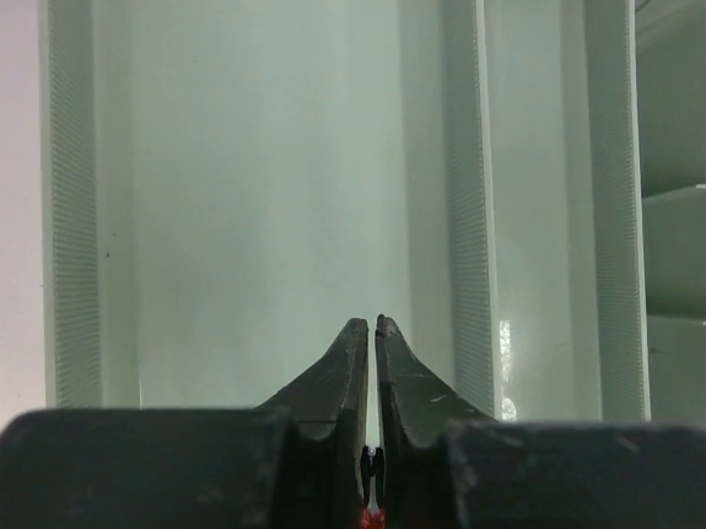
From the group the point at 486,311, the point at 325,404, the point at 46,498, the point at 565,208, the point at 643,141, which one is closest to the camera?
the point at 46,498

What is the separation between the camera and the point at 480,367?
0.635 feet

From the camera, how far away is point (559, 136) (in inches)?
11.94

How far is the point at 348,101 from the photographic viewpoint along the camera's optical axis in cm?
22.0

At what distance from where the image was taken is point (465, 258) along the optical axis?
7.99 inches

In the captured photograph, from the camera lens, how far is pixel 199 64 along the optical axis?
0.214m

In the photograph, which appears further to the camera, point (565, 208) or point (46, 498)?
point (565, 208)

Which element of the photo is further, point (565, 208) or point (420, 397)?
point (565, 208)

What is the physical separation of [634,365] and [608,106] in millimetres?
158

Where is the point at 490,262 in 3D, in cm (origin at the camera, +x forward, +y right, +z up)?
(18.6, 5.4, 0.1)

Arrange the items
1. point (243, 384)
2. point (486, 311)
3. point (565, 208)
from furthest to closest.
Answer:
point (565, 208), point (243, 384), point (486, 311)

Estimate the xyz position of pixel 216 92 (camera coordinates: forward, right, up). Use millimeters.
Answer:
(214, -60, 76)

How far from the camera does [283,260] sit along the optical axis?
215 millimetres

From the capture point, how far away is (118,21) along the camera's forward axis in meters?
0.211

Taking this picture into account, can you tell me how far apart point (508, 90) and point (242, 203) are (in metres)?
0.189

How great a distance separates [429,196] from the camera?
0.220 metres

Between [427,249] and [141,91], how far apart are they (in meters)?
0.144

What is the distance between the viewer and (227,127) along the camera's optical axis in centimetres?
21.4

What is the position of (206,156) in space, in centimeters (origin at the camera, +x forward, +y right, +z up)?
(21.3, -6.4, 4.8)

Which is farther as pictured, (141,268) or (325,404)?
(141,268)

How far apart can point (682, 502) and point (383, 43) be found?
0.226 meters

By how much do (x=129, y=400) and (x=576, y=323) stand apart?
0.847ft

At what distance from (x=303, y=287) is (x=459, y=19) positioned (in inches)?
5.28
